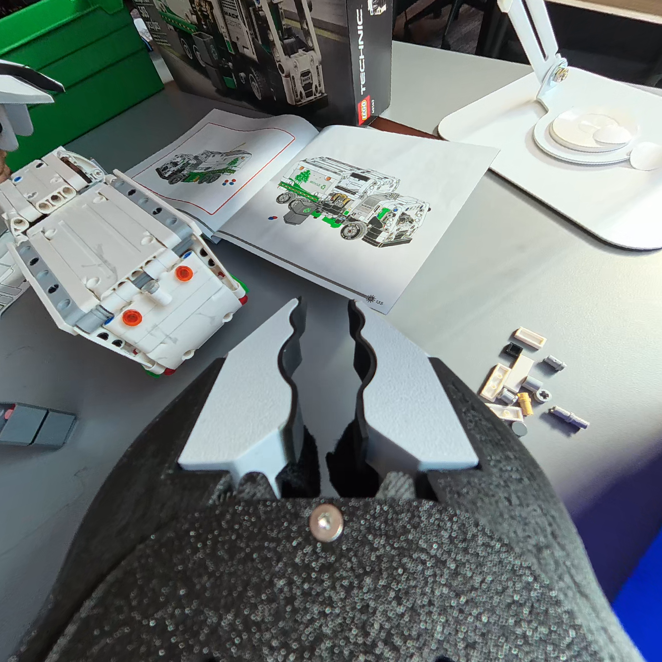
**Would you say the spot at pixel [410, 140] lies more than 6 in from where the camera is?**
yes

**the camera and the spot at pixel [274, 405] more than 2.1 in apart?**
yes

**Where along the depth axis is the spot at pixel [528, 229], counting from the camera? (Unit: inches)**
8.5 in

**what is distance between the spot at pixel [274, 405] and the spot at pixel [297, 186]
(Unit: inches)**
10.0 in

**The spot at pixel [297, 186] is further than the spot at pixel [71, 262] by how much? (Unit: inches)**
5.0 in

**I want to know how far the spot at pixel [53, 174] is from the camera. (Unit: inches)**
7.0 in

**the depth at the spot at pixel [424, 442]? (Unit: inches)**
2.6 in

